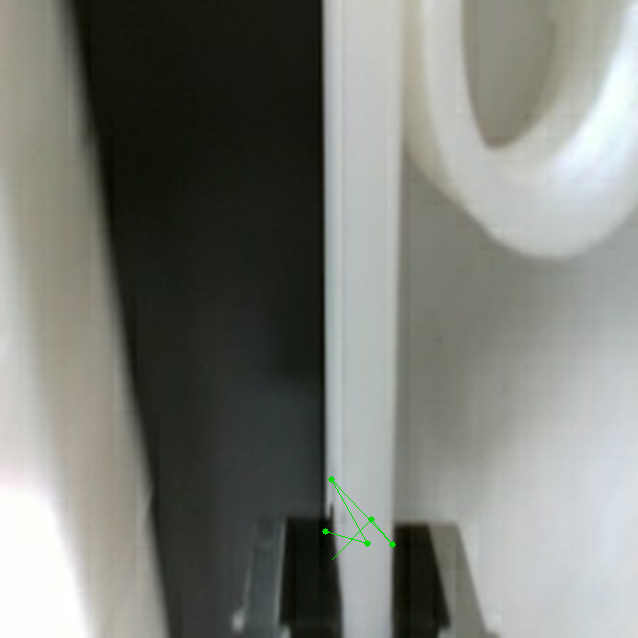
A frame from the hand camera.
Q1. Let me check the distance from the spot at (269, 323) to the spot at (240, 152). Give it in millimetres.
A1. 26

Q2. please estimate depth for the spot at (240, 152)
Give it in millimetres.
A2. 110

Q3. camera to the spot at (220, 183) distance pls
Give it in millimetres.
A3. 111

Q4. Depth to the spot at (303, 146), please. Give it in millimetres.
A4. 110

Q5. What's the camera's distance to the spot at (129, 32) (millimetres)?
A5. 106

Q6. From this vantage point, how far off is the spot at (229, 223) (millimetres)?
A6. 113

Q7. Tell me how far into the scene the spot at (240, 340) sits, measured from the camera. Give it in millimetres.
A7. 119

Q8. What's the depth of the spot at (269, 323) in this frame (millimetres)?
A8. 118

